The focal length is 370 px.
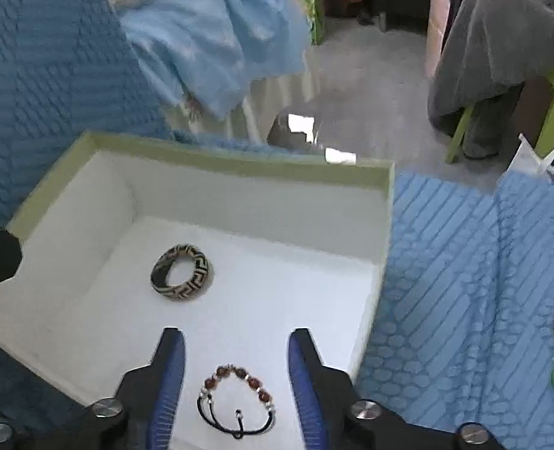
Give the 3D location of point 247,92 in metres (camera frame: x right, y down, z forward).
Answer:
(-0.046, -0.227, 0.605)

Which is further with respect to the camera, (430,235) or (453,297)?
(430,235)

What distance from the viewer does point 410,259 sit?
11.34 inches

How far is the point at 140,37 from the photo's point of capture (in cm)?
34.9

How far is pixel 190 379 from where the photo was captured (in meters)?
0.25

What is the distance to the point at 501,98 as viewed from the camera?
73.0 cm

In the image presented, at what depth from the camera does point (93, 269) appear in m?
0.30

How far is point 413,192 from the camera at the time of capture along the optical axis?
1.081 ft

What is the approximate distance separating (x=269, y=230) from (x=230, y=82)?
31.4cm

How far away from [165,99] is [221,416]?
32.9cm

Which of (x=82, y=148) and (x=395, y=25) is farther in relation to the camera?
(x=395, y=25)

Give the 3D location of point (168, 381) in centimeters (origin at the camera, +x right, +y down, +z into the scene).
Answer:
(-2.8, 4.1, 8.8)

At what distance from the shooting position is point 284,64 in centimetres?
62.0

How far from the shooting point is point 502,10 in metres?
0.52

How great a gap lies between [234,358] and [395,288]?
13.3 centimetres

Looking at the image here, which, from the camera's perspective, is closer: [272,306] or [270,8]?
[272,306]

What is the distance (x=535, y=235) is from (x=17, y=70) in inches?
18.11

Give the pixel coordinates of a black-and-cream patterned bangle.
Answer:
(182, 272)
